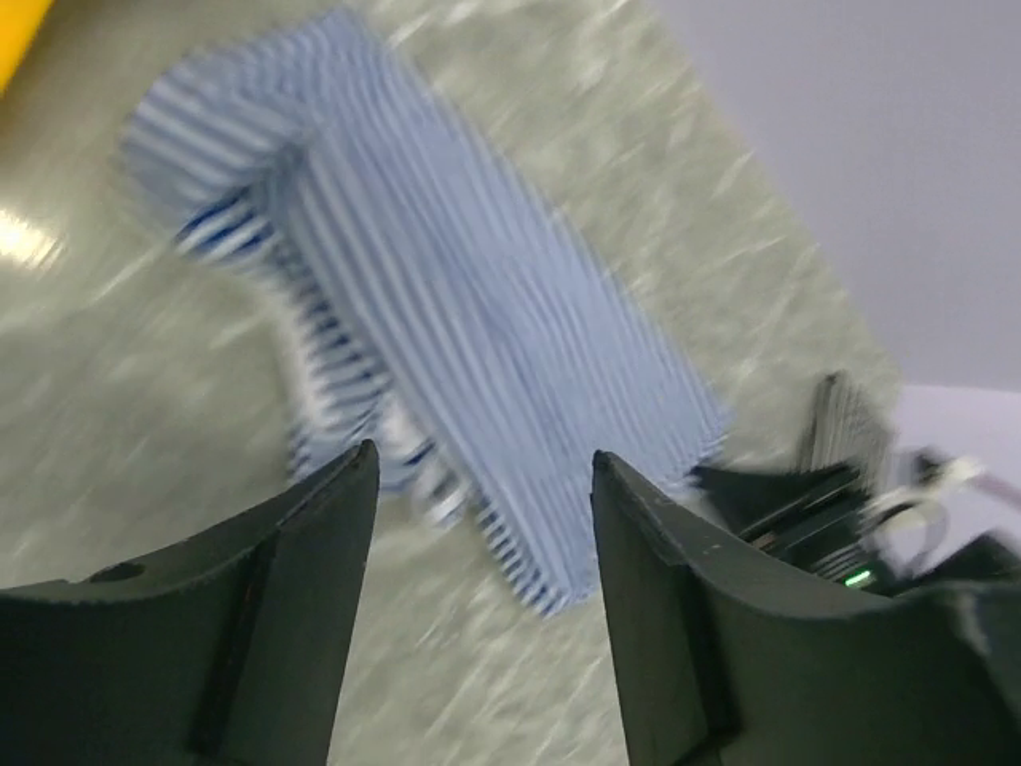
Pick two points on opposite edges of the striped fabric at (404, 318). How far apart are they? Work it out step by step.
Physical size ~ 35.4 cm
Edges: (167, 75), (587, 506)
Apparent size = sqrt((587 - 167)**2 + (506 - 75)**2) = 602 px
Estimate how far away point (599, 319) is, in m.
0.441
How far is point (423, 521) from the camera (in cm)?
36.6
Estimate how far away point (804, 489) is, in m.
0.459
